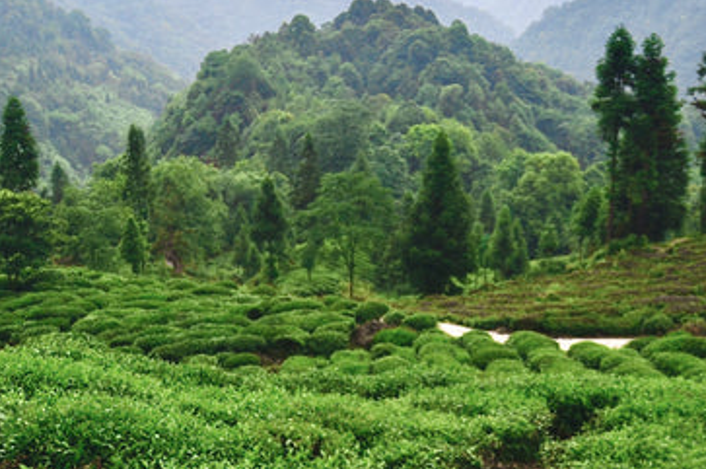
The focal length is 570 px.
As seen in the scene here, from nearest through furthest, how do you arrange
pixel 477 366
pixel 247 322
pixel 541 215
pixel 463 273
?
pixel 477 366 → pixel 247 322 → pixel 463 273 → pixel 541 215

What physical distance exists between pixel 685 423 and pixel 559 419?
6.12ft

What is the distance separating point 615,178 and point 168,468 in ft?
119

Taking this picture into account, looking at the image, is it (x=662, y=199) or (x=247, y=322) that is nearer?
(x=247, y=322)

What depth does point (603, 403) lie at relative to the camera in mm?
9439

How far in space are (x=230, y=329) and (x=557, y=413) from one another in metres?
10.9

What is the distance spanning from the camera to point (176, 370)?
11.9 m

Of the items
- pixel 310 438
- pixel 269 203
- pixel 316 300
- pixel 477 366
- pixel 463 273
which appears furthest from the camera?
pixel 269 203

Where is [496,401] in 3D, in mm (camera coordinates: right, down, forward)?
(2284, 2644, 8967)

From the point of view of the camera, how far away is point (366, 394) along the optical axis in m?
11.1

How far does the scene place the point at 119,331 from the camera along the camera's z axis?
1831cm

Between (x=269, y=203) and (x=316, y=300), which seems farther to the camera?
(x=269, y=203)

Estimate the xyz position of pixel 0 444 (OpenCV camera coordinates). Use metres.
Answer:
(-3.50, 2.10, 5.88)

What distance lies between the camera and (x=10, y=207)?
76.3 ft

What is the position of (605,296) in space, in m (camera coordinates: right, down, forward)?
(11.16, 2.75, 24.78)

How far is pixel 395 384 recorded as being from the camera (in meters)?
11.3

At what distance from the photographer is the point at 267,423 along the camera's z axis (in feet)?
23.5

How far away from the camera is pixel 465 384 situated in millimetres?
10695

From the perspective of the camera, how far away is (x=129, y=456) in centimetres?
613

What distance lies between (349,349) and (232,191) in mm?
49434

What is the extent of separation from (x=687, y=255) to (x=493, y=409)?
26556 millimetres

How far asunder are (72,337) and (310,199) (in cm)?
4438

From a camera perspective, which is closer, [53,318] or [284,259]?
[53,318]
